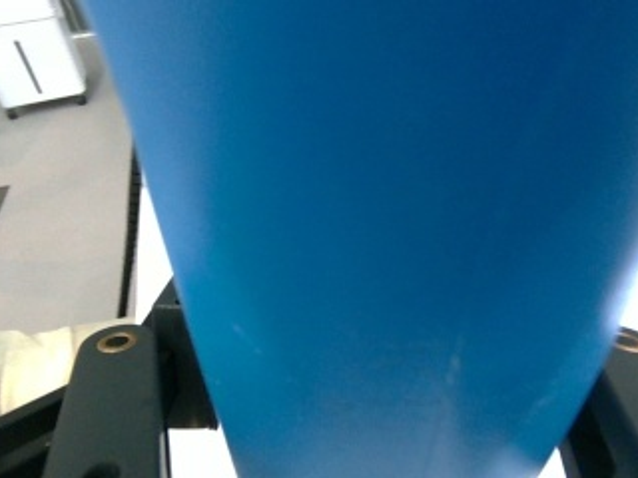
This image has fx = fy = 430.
Estimate, in the real 3D scene, the distance from the surface at x=28, y=413 to the surface at x=579, y=445. Roughly is fine. Write numbers in words. Answer: Nine centimetres.
I'd like the distance from the camera to the surface at x=132, y=387. Roughly is fine. Write numbers in words. Answer: Six centimetres.
I'm trying to tell which is farther from the camera, the surface at x=46, y=379 or the surface at x=174, y=371. Answer: The surface at x=46, y=379.
Estimate how far from the lens the surface at x=28, y=413 is. Roughly is fine. Write numbers in words. Answer: Seven centimetres.
Is the gap between the camera and the surface at x=565, y=417 smaller than 10 centimetres? Answer yes or no. Answer: Yes.
